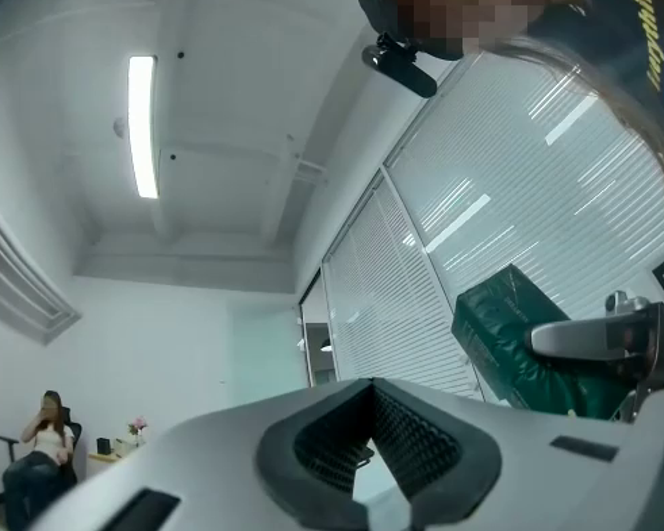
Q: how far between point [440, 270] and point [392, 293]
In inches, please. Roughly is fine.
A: About 13 inches.
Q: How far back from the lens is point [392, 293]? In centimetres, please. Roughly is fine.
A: About 103 centimetres.
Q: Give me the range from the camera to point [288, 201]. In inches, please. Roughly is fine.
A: About 106 inches.
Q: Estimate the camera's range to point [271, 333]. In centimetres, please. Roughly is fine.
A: About 233 centimetres.
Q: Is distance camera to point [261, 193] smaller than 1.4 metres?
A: Nope.
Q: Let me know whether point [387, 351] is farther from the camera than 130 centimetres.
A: Nope.
